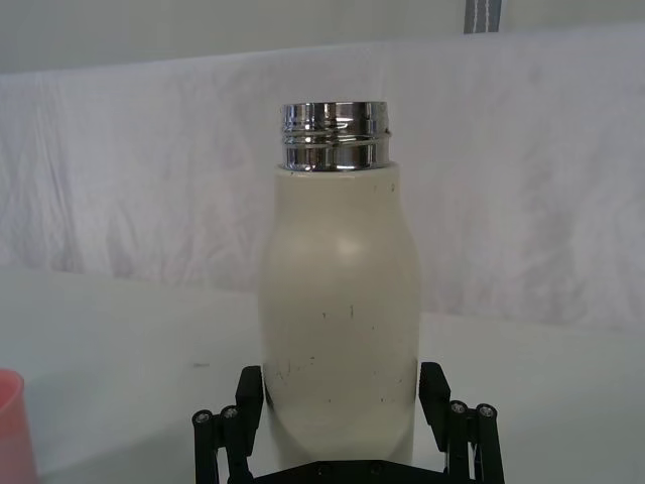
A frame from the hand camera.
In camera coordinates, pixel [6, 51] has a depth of 84 centimeters.
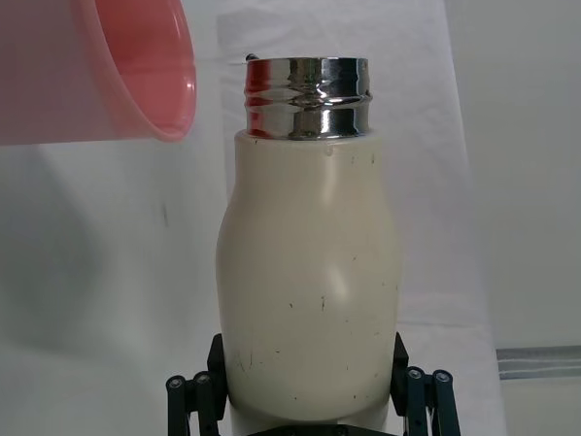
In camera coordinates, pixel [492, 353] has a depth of 46 centimeters.
